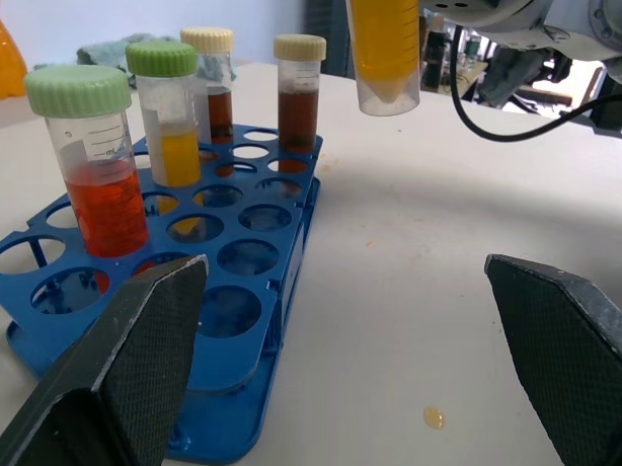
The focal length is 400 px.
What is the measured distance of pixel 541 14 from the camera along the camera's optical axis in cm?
22.2

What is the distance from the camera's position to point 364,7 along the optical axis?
15.4 cm

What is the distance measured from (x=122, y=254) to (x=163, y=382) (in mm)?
123

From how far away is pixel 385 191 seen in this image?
1.133 feet

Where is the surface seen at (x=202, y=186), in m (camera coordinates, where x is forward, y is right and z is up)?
(0.240, -0.065, 0.028)

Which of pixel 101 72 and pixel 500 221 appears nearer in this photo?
pixel 101 72

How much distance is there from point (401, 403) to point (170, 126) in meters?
0.18

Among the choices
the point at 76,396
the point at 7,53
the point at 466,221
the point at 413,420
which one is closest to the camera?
the point at 76,396

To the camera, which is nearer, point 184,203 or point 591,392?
point 591,392

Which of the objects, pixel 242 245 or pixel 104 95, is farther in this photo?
pixel 242 245

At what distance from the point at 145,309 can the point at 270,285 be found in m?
0.10

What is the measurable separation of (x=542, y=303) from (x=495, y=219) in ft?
0.87

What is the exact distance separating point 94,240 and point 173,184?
2.89 inches

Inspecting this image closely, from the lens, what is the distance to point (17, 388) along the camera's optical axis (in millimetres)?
168

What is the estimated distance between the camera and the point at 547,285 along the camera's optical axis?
0.248 feet

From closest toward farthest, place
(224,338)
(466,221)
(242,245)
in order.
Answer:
(224,338)
(242,245)
(466,221)

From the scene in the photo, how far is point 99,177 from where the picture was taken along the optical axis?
15.9 cm

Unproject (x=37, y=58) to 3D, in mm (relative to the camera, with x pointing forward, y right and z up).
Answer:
(592, -407, 261)

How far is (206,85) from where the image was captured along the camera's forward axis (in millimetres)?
274

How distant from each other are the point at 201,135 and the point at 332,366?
0.635 feet

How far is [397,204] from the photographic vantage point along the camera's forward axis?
12.98 inches

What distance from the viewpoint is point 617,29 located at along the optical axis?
8.88 inches

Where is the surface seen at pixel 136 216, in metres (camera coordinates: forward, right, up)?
(0.178, -0.078, 0.007)
